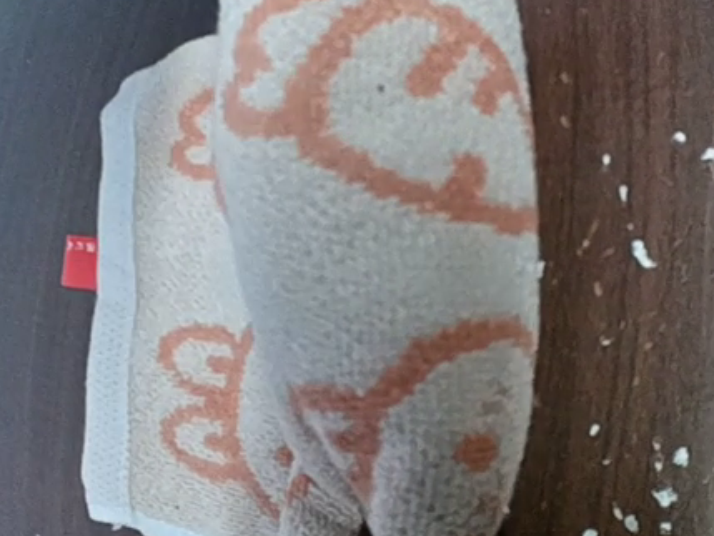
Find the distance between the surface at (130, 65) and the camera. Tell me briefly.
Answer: Close to 19.9 cm.
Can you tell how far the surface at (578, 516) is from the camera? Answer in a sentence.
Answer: I'd say 9.6 cm.
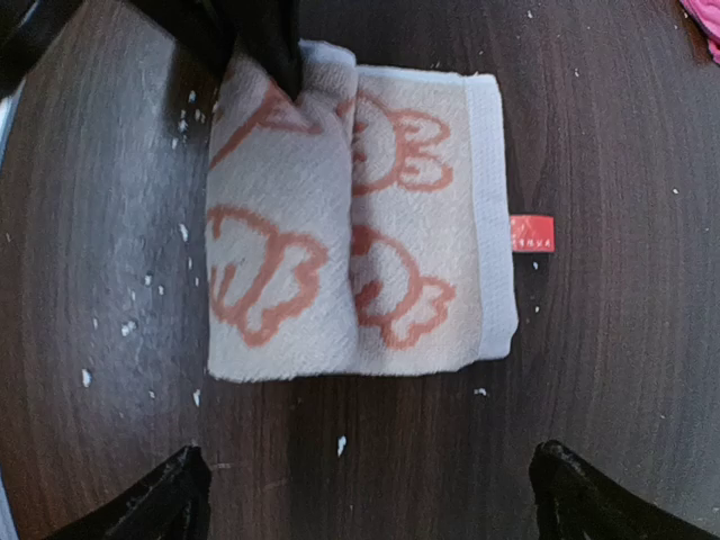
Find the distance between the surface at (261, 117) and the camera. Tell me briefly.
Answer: Close to 10.7 cm.
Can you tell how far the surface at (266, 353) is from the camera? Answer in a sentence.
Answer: I'd say 9.3 cm.
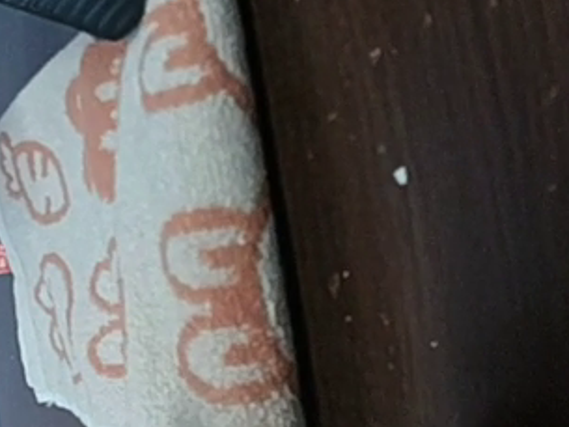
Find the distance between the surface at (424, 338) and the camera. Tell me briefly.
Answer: Close to 10.5 cm.
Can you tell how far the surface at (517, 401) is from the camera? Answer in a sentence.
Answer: I'd say 9.0 cm.
